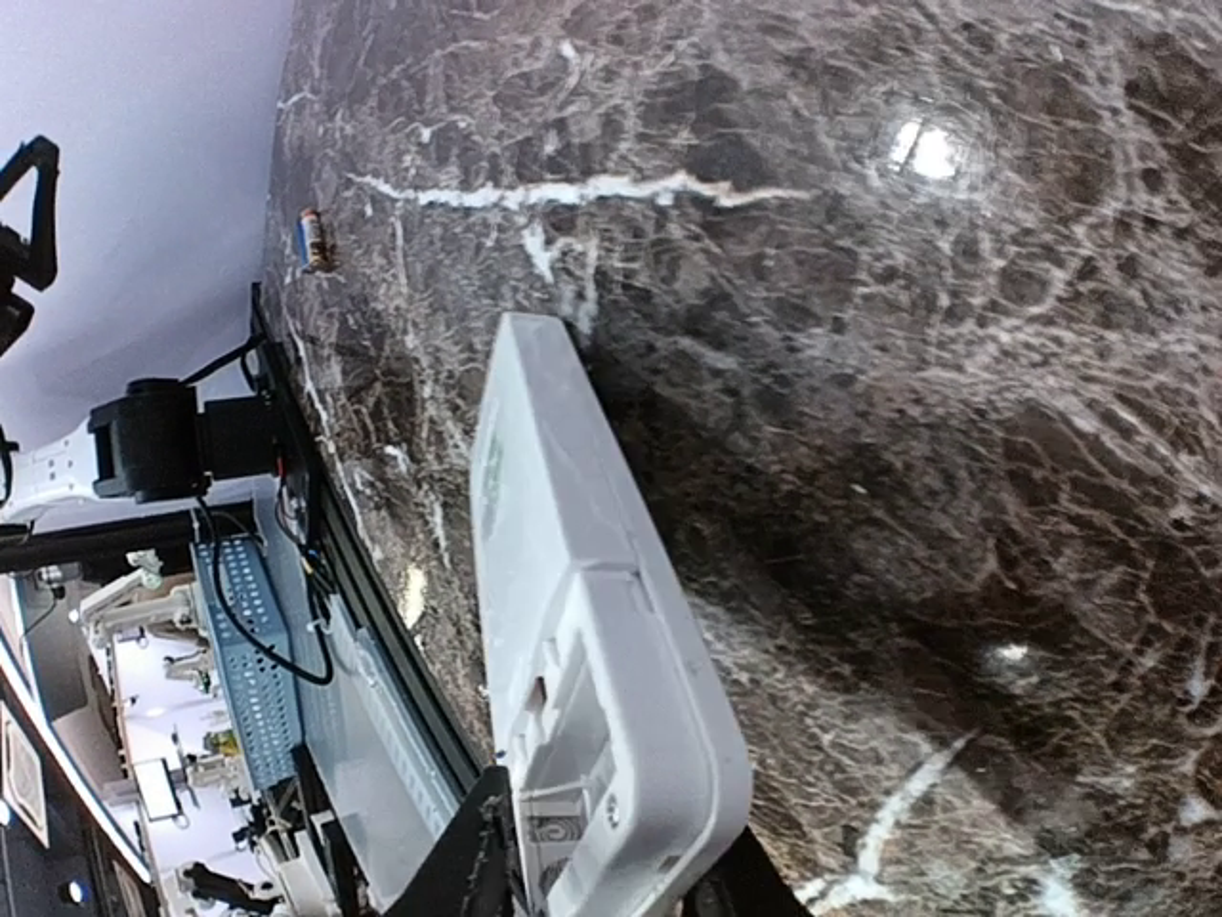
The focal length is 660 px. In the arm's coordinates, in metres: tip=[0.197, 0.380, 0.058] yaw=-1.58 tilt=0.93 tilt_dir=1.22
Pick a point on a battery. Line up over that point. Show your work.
Battery: at (312, 239)
Going straight down, the gripper lands at: (595, 792)
Error right in the picture: about -0.323 m
Error up in the picture: about 0.137 m
Picture right, in the arm's axes = (cos(yaw), sin(yaw)) = (cos(-1.58), sin(-1.58)) = (-0.009, -1.000)
Picture up, in the arm's axes = (-sin(yaw), cos(yaw)) = (1.000, -0.009)
Move = error right * picture right + error up * picture up = -0.323 * (-0.009, -1.000) + 0.137 * (1.000, -0.009) = (0.140, 0.322) m
Target = tip + move = (0.197, 0.380) + (0.140, 0.322) = (0.337, 0.702) m
Distance to move = sqrt(0.140^2 + 0.322^2) = 0.351 m
Already lined up (within 0.02 m)? 0.351 >= 0.02, so no
